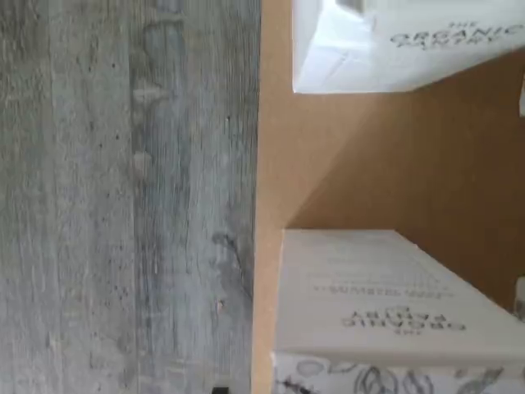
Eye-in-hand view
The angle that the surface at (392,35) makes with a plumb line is 6°.
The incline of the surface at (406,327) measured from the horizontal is 89°.
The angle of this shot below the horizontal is 84°.
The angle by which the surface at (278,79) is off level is 7°.
